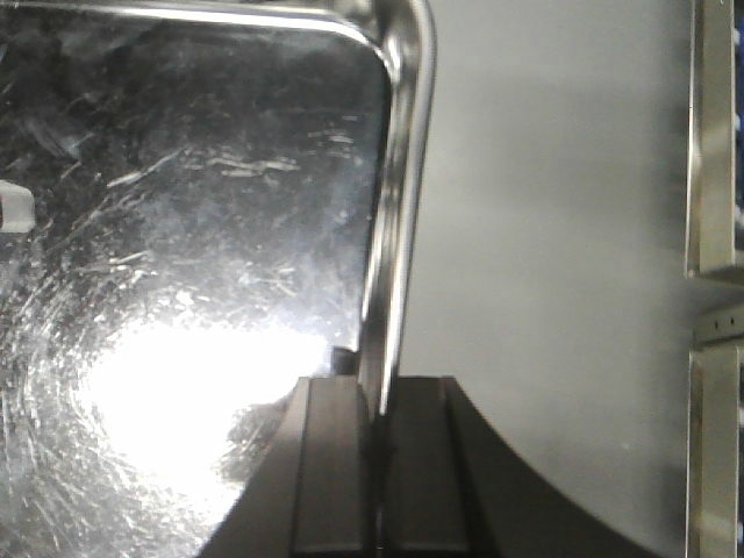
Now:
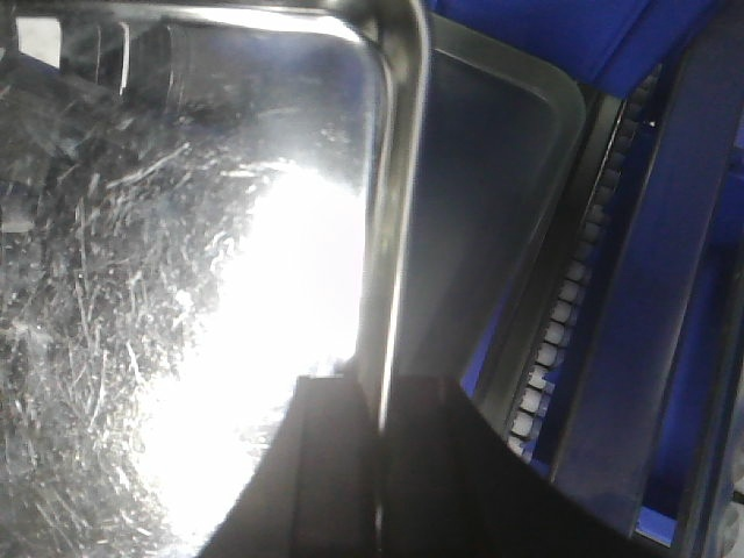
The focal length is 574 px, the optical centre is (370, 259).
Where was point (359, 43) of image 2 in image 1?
[361, 42]
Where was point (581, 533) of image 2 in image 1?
on the gripper
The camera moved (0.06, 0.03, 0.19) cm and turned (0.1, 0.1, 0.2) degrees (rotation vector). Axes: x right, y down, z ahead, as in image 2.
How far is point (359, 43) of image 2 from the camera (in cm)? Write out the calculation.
Same point in image 1: (361, 42)
Lens distortion: small
Without the rotation = (361, 42) rotated by (-0.1, -0.1, -0.2) degrees = (359, 43)
Shift in x = 359 - 359 = 0 px, too small to triangulate
Estimated depth: about 20.5 cm
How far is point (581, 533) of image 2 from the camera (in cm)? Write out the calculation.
Same point in image 1: it moves with the camera, so can't triangulate
Estimated depth: about 6.8 cm
